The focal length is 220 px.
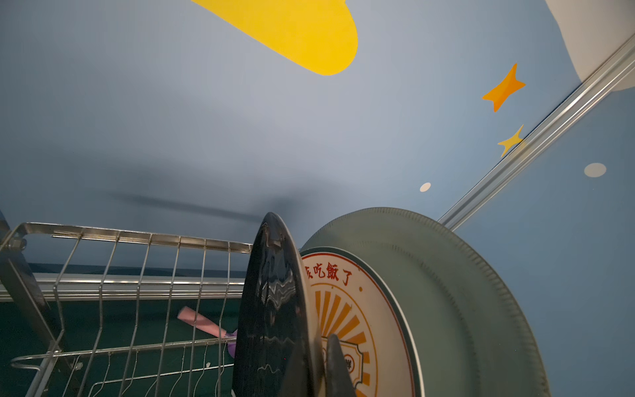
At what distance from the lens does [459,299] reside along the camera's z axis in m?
0.136

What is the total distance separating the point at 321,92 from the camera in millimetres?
290

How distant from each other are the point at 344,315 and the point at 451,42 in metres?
0.349

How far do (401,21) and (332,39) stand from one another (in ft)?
0.279

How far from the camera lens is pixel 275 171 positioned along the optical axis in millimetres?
356

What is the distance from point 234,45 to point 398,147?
0.287m

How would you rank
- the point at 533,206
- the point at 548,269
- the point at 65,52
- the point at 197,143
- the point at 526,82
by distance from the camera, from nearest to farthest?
the point at 65,52 < the point at 197,143 < the point at 526,82 < the point at 548,269 < the point at 533,206

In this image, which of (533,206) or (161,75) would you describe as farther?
(533,206)

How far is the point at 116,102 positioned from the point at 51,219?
0.205 meters

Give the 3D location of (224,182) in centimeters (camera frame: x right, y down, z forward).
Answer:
(-13.6, -5.4, 34.5)

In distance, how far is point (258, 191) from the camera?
0.374 meters

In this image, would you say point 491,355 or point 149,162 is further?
point 149,162

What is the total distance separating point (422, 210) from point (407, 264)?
0.437 metres

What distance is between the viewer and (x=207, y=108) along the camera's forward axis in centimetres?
26.8

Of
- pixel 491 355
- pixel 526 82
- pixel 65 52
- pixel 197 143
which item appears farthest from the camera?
pixel 526 82

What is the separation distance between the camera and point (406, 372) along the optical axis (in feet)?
0.420

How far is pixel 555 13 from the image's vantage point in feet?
0.999

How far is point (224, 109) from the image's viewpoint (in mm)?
273

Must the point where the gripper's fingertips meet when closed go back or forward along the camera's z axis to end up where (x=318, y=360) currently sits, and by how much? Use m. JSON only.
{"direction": "back", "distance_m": 0.018}

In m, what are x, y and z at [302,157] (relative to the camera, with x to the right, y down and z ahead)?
(-0.016, -0.092, 0.352)

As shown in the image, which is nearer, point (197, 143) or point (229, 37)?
point (229, 37)

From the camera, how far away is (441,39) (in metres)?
0.286

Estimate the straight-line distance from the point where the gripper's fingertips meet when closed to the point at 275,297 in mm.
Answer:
40

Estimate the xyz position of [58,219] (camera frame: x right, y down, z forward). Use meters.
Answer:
(-0.358, -0.003, 0.312)

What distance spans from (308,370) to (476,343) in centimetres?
10.8

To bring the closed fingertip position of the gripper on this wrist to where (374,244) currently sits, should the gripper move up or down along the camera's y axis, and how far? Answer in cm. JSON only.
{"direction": "up", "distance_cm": 3.1}

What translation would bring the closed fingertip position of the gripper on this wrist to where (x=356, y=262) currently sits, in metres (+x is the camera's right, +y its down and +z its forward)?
(0.035, -0.021, 0.079)
